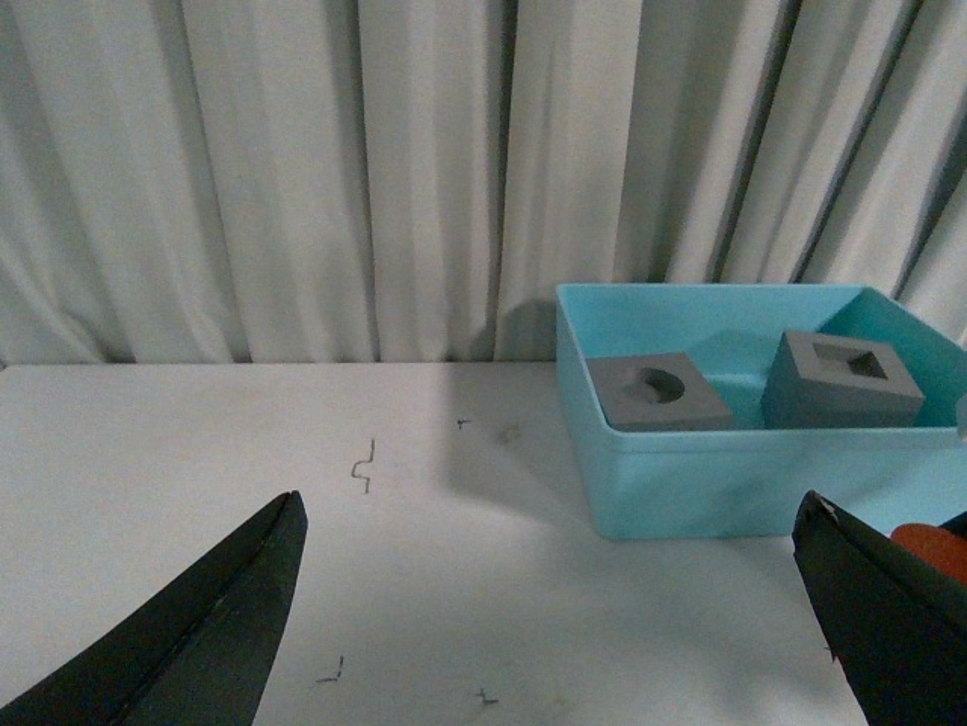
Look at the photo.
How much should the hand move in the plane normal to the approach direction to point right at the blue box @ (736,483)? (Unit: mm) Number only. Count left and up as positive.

(-161, -196)

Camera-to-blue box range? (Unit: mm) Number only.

402

